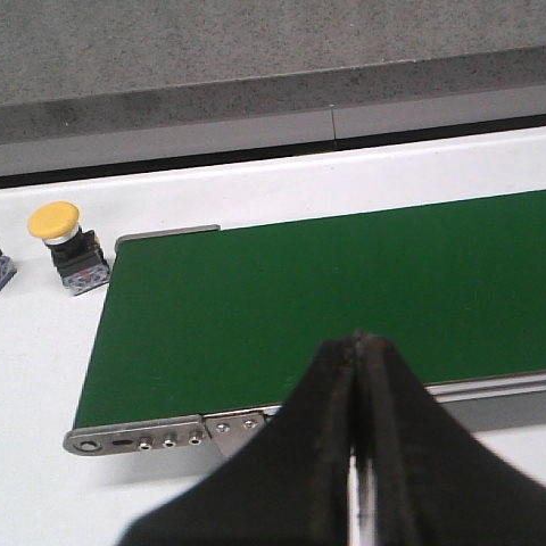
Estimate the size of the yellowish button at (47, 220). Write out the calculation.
Physical size ≈ 3.7 cm
Endpoints: (29, 220), (77, 220)
Size in the image = 77 - 29 = 48 px
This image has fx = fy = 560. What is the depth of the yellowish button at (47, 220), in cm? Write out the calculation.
Depth = focal length × physical size / size in the image = 560 × 3.7 / 48 = 43.2 cm
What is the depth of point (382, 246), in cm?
39.9
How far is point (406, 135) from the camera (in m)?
0.59
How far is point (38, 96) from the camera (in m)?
0.51
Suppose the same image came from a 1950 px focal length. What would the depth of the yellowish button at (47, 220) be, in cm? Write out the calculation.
Depth = focal length × physical size / size in the image = 1950 × 3.7 / 48 = 150.3 cm
